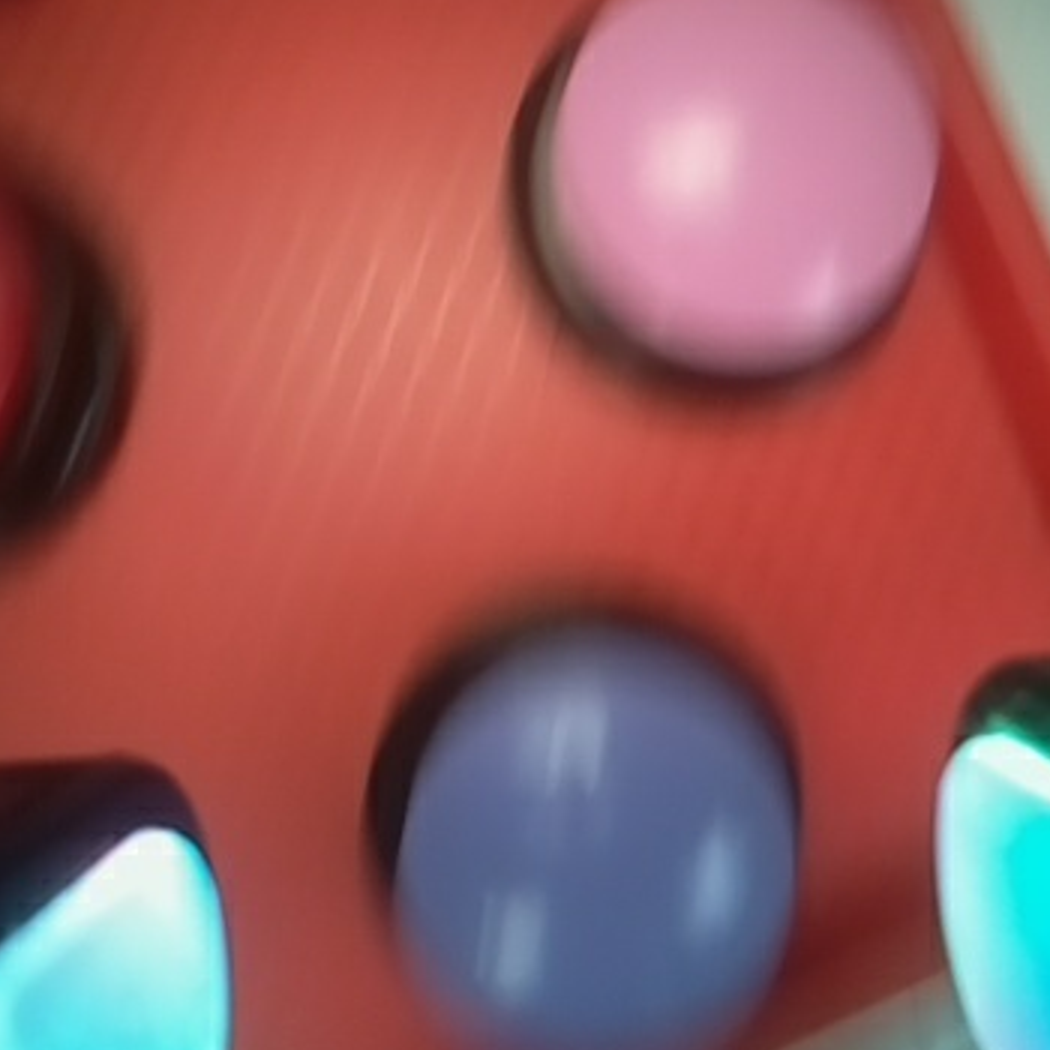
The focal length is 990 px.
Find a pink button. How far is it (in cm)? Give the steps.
Pixel: (739, 190)
Opposite edges: (561, 87), (926, 222)
Size in pixels = sqrt((926 - 561)**2 + (222 - 87)**2) = 389 px
Real size ~ 7.3 cm
Depth = focal length * real size / size in pixels = 990 * 7.3 / 389 = 18.6 cm
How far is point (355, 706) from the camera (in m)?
0.20
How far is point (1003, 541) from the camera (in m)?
0.22
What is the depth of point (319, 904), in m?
0.20
